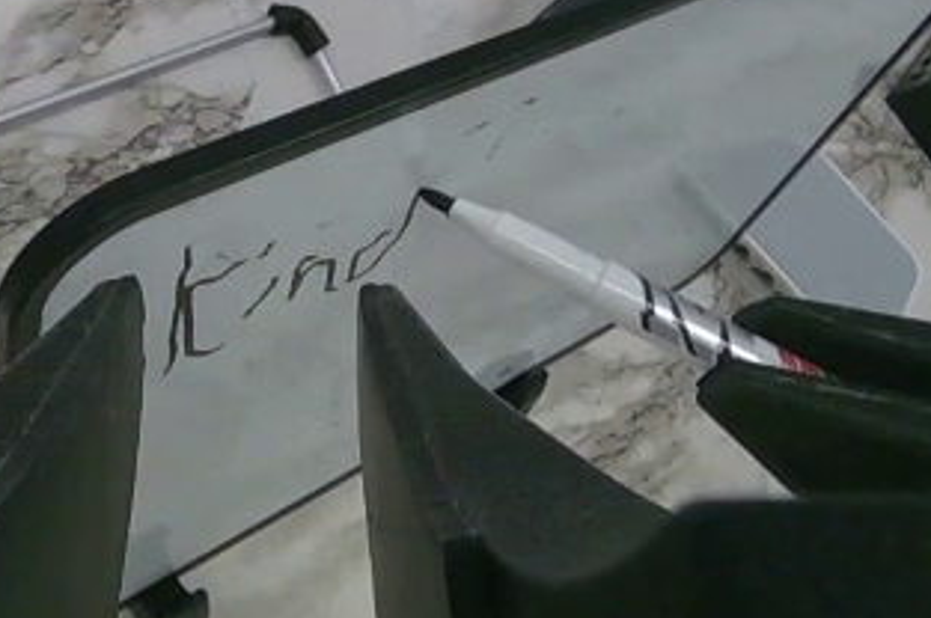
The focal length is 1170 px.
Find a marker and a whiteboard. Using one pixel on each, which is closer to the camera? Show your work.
Marker: pixel (638, 304), depth ≈ 20.6 cm
Whiteboard: pixel (584, 120), depth ≈ 23.6 cm
Compare the depths: 20.6 < 23.6
Closer: marker
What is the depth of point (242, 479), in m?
0.297
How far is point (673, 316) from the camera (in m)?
0.205
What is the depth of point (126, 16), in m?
0.404
